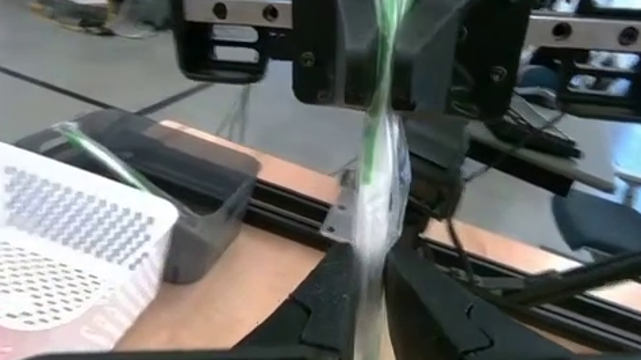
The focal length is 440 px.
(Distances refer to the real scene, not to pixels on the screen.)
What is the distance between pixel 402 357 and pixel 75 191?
1.177 ft

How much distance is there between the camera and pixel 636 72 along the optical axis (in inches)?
5.90

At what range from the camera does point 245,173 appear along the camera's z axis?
458 mm

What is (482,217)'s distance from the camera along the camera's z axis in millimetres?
2278

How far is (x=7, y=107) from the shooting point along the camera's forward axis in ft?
7.80

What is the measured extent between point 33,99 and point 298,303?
3.01 meters

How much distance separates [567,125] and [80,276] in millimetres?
938

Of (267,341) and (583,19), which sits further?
(583,19)

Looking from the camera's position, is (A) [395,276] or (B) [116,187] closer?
(A) [395,276]

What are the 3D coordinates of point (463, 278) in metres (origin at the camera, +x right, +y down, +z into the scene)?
(0.156, 0.107, 0.475)

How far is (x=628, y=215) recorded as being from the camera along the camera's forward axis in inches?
72.50

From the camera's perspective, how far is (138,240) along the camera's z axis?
367mm

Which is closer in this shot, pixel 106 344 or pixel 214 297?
pixel 106 344

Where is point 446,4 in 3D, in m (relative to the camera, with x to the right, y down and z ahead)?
(0.030, -0.042, 0.104)

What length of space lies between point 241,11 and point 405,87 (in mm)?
99

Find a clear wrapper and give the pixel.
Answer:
(376, 164)

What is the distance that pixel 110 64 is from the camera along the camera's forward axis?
331.5cm

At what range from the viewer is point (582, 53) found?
152 millimetres
